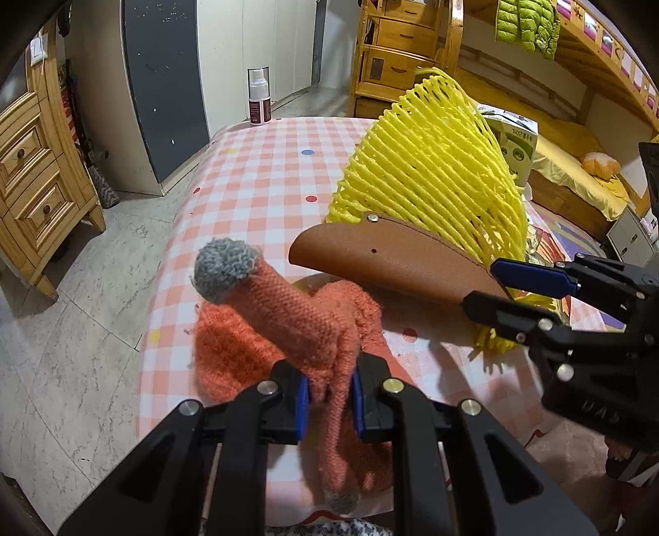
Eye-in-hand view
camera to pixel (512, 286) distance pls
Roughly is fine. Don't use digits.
five inches
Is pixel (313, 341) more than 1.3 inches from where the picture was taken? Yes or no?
yes
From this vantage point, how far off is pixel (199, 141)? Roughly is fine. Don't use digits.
thirty-seven inches
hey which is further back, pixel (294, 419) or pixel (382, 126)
pixel (382, 126)
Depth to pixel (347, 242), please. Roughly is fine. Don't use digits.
five inches
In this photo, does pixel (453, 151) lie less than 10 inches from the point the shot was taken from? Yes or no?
yes
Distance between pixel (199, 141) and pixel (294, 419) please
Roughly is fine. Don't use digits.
fifty inches
